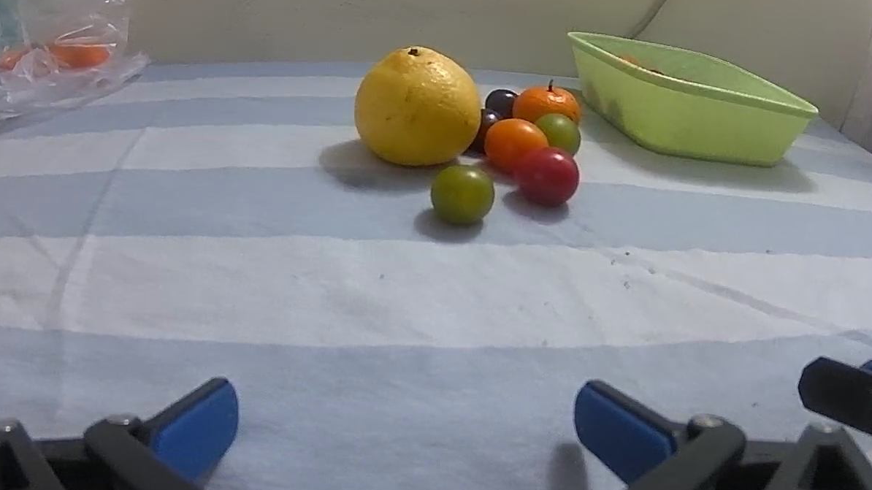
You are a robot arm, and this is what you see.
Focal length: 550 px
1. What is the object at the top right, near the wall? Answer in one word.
Basket
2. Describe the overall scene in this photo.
A group of colorful round fruits sits toward the back of a surface covered with a striped cloth. Containers stand off to either side, against a pale wall. The two tips of a gripper reach in from the bottom of the view.
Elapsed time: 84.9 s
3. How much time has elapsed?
84.9 s
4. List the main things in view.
Fruits, green container, plastic bag, striped cloth, gripper fingers
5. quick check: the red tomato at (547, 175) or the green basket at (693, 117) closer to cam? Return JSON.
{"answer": "red tomato"}
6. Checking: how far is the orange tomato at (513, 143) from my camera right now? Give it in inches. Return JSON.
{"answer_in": 10.5}
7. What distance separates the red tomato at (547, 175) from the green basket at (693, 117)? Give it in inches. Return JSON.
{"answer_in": 5.4}
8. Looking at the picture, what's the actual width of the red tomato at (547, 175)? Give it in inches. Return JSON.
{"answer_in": 1.2}
